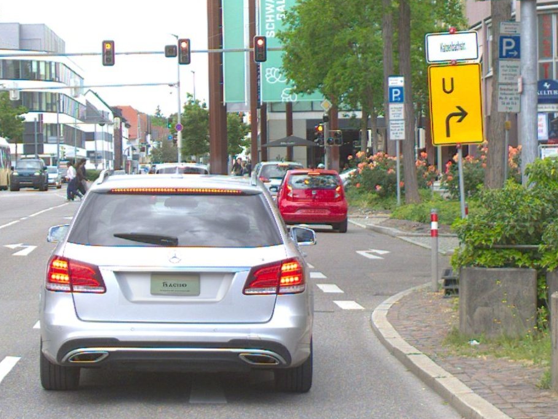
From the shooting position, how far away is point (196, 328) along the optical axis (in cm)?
1300

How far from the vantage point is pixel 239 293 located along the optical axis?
13058 millimetres

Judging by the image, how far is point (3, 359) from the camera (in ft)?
54.0

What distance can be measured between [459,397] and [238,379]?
5.47ft

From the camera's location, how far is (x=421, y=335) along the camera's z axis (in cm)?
1840

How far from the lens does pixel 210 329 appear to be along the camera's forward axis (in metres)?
13.0

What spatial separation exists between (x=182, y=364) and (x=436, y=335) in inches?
229

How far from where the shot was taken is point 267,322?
1305 cm

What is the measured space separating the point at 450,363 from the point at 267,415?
316cm

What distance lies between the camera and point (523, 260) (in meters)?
17.3

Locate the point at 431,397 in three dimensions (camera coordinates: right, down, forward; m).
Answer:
(1.03, 1.25, 14.17)

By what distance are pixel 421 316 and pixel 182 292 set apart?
8149 millimetres

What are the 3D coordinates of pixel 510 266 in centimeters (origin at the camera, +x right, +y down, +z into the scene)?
(189, 46, 1731)

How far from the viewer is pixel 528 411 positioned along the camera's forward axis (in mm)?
12528

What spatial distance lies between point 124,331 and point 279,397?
1449 mm

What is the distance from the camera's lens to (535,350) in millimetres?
16111

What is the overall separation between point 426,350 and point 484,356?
0.95 meters

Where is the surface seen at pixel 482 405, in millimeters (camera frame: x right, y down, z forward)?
(1253, 1196, 13019)
